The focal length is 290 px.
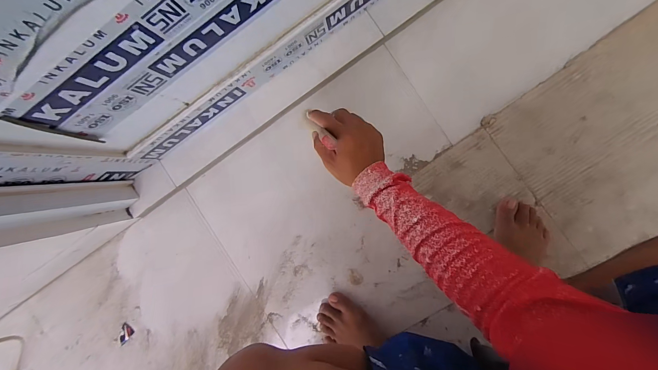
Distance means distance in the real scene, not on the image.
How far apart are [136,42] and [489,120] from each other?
0.556 meters

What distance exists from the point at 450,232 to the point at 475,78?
15.98 inches

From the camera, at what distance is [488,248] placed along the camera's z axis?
1.034 ft

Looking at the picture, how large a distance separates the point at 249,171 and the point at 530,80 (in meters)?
0.575

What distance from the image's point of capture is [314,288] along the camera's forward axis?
1.962 ft

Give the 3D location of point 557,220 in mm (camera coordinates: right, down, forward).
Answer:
(416, 65, 527)

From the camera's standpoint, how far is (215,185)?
623 millimetres

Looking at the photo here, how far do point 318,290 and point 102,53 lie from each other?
0.509m

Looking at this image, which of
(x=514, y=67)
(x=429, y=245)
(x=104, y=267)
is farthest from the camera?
(x=104, y=267)

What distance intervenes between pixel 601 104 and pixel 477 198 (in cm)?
26.1

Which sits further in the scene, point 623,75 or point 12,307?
point 12,307

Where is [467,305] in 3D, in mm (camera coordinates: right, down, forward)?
(153, 133, 322)

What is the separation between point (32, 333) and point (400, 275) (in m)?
0.864

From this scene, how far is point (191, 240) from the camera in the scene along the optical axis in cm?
63.0

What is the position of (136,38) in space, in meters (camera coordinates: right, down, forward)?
(-0.211, -0.160, 0.318)

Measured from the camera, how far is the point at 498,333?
0.925 ft

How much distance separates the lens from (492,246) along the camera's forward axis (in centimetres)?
31.8

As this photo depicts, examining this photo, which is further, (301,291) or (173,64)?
(301,291)

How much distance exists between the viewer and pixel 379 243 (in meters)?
0.571

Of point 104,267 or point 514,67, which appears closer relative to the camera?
point 514,67

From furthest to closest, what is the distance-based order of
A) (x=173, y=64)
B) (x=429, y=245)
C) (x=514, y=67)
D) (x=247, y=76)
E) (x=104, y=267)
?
(x=104, y=267)
(x=514, y=67)
(x=247, y=76)
(x=173, y=64)
(x=429, y=245)

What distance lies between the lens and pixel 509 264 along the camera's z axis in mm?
296

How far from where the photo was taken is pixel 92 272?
658 mm
